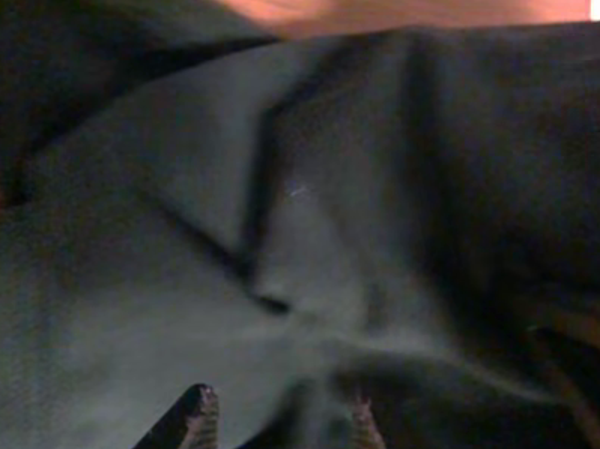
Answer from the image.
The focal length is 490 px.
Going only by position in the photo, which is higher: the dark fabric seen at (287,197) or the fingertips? the dark fabric seen at (287,197)
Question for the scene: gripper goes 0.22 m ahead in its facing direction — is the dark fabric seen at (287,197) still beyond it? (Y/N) N
